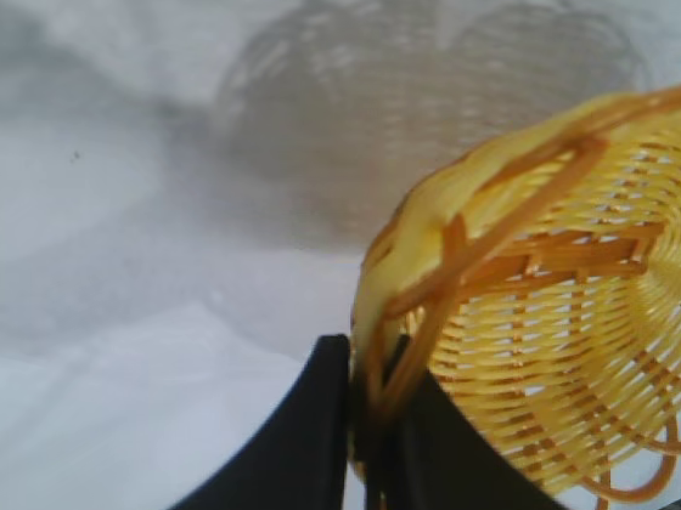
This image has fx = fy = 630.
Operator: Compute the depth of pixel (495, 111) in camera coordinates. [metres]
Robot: Depth: 0.200 m.
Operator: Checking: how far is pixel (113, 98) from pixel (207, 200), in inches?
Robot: About 1.4 in.
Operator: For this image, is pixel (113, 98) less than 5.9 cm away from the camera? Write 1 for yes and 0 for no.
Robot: 0
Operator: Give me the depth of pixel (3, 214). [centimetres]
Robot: I'd estimate 14.3 cm.
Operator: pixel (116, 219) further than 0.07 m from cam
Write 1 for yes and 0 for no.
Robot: 1
